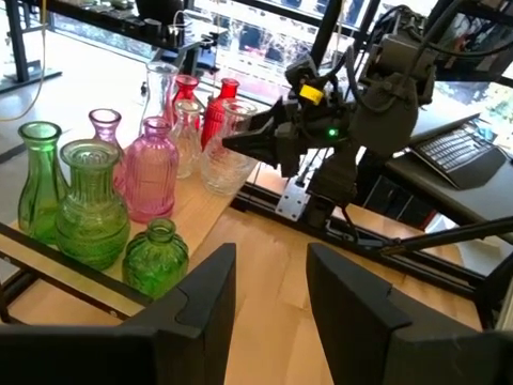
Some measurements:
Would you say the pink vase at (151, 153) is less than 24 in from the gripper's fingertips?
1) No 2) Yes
2)
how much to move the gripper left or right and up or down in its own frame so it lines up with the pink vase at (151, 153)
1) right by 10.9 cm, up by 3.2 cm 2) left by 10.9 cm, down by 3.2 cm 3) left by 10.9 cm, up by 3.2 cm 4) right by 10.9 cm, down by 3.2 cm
2)
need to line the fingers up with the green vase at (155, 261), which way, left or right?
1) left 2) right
1)
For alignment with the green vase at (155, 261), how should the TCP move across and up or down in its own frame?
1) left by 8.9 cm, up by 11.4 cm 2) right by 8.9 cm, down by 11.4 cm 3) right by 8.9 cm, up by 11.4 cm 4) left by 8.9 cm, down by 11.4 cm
4)
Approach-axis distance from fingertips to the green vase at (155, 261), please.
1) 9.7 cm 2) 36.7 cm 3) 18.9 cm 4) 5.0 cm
3)
